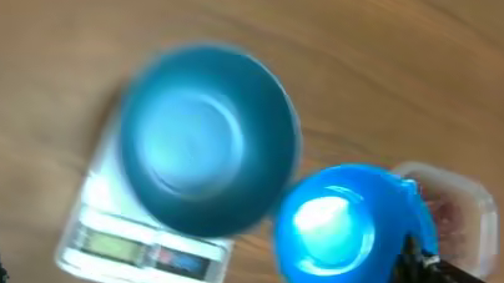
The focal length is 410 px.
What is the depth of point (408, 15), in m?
0.593
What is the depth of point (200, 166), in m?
0.404
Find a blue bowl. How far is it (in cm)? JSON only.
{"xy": [210, 134], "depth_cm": 41.2}
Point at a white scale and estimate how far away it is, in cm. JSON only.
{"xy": [119, 249], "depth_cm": 38.3}
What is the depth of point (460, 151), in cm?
58.6
